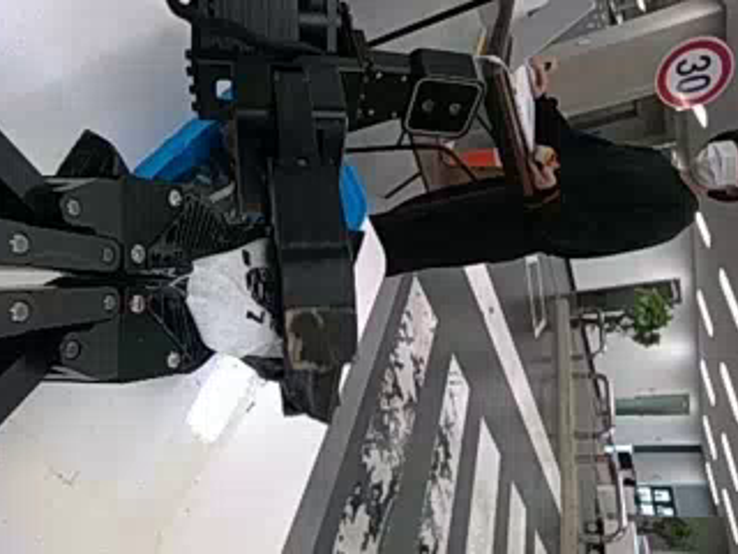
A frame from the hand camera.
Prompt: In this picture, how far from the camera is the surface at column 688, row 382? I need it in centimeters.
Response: about 816.7cm

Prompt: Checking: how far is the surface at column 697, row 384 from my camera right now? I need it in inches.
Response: about 321.0in

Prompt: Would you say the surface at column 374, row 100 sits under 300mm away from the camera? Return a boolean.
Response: false

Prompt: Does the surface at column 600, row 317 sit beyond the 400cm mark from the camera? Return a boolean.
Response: true

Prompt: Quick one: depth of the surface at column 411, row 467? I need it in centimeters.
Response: about 264.5cm

